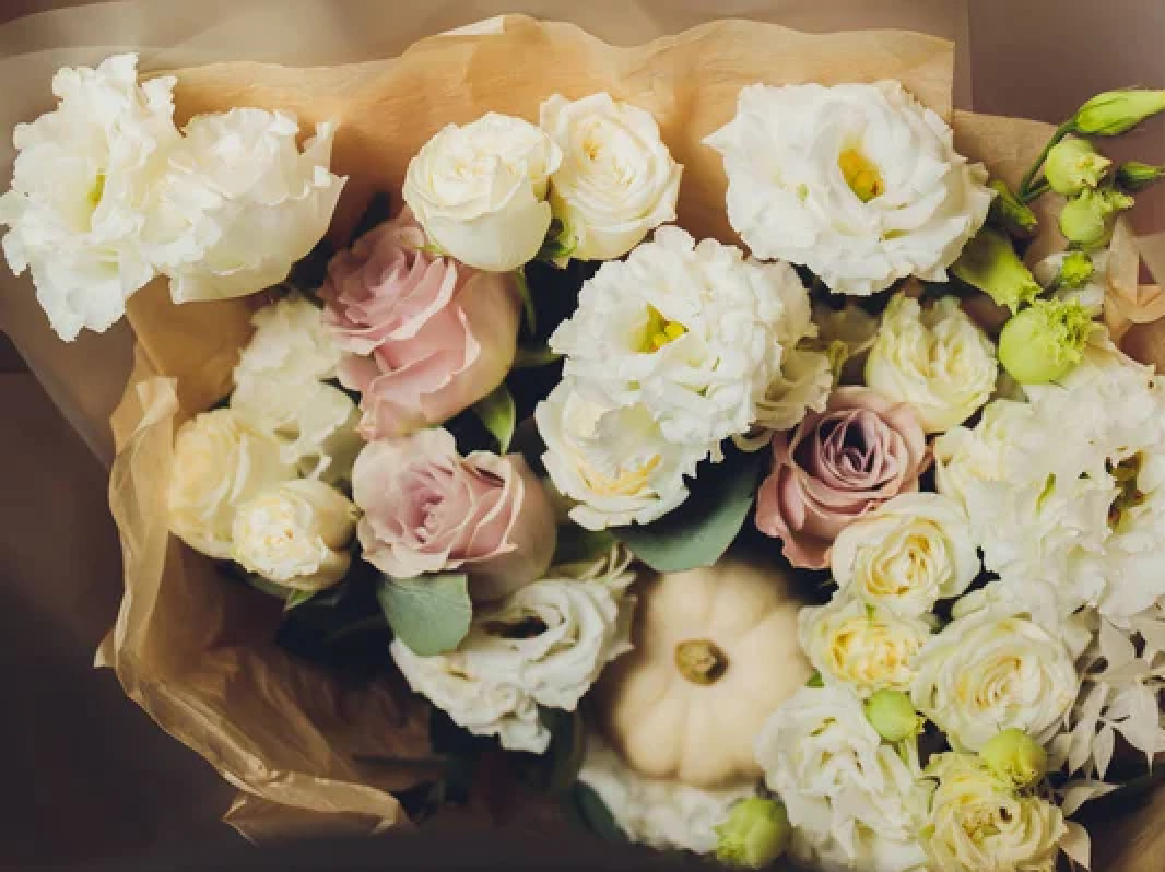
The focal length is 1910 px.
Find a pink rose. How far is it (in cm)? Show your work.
Location: (416, 328)
Edge pixels: (361, 237), (464, 407)
Size in the image = √((464 − 361)² + (407 − 237)²) = 199 px
Physical size ≈ 6.4 cm
Distance = focal length × physical size / size in the image = 1910 × 6.4 / 199 = 61.4 cm
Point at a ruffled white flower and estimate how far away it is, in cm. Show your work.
Location: (849, 182)
Edge pixels: (707, 138), (980, 226)
Size in the image = √((980 − 707)² + (226 − 138)²) = 287 px
Physical size ≈ 8.4 cm
Distance = focal length × physical size / size in the image = 1910 × 8.4 / 287 = 55.9 cm
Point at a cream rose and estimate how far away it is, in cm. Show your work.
Location: (993, 678)
Edge pixels: (912, 682), (1078, 676)
Size in the image = √((1078 − 912)² + (682 − 676)²) = 166 px
Physical size ≈ 5.2 cm
Distance = focal length × physical size / size in the image = 1910 × 5.2 / 166 = 59.8 cm
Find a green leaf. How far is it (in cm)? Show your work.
Location: (700, 519)
Edge pixels: (643, 562), (763, 455)
Size in the image = √((763 − 643)² + (562 − 455)²) = 161 px
Physical size ≈ 5.3 cm
Distance = focal length × physical size / size in the image = 1910 × 5.3 / 161 = 62.9 cm
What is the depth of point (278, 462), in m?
0.649
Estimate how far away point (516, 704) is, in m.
0.670
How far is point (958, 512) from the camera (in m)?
0.602
